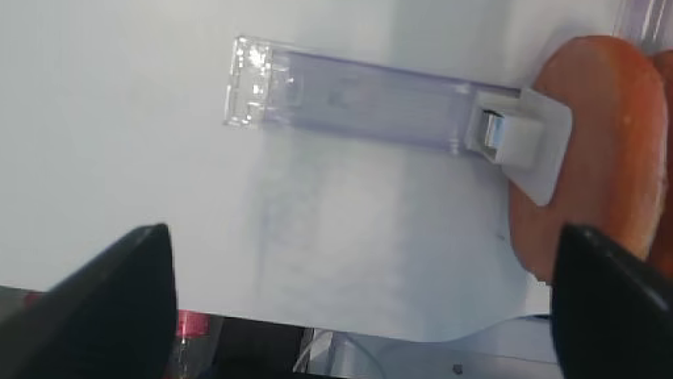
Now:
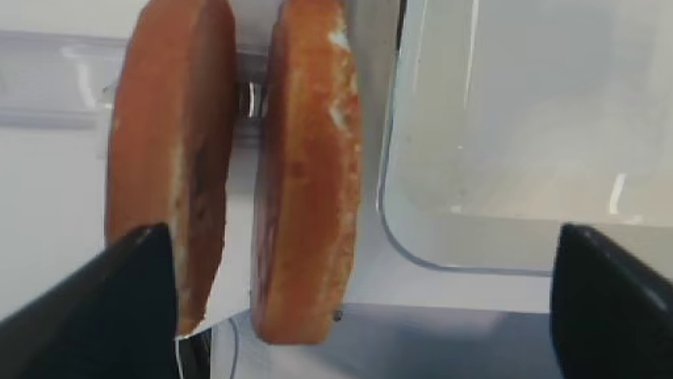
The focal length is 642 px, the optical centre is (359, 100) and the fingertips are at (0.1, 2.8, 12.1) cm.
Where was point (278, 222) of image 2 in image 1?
out of view
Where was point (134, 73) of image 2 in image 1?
[627, 84]
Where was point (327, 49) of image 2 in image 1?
out of view
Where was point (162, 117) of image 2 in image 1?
[656, 117]
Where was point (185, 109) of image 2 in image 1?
[668, 112]
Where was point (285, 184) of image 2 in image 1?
out of view
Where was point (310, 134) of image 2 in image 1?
out of view
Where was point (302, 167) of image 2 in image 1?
out of view
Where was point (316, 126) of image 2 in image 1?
out of view
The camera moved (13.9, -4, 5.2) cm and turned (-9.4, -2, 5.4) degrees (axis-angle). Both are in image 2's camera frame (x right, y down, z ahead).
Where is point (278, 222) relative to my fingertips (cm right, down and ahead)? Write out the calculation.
Match in image 1: out of view, so can't triangulate
Estimated depth ≈ 14.4 cm
Right of the camera = (x - centre x) · depth / focal length = (278 - 359) · 14.4 / 642 = -1.8 cm
Down from the camera = (y - centre y) · depth / focal length = (222 - 100) · 14.4 / 642 = 2.7 cm
From the fingertips = (right, down, depth) - fingertips = (-1.8, 2.7, 14.4) - (0.1, 2.8, 12.1) = (-1.9, -0.1, 2.3) cm
Between the fingers? no
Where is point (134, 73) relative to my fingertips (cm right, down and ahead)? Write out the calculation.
Match in image 1: (627, 84)
Lens distortion: small
Without the rotation = (627, 84) rotated by (9.4, 2, -5.4) degrees = (652, -51)
Shift in x = 652 - 134 = 518 px
Pixels from centre = 652 - 359 = 293 px
Depth = (focal length · move right - pixels from centre · move ahead) / shift = (642 · 13.9 - 293 · 5.2) / 518 = (8923.8 - 1523.6) / 518 = 7400.2 / 518 = 14.3 cm
Right of the camera = (x - centre x) · depth / focal length = (134 - 359) · 14.3 / 642 = -5.0 cm
Down from the camera = (y - centre y) · depth / focal length = (73 - 100) · 14.3 / 642 = -0.6 cm
From the fingertips = (right, down, depth) - fingertips = (-5.0, -0.6, 14.3) - (0.1, 2.8, 12.1) = (-5.1, -3.4, 2.2) cm
Between the fingers? no
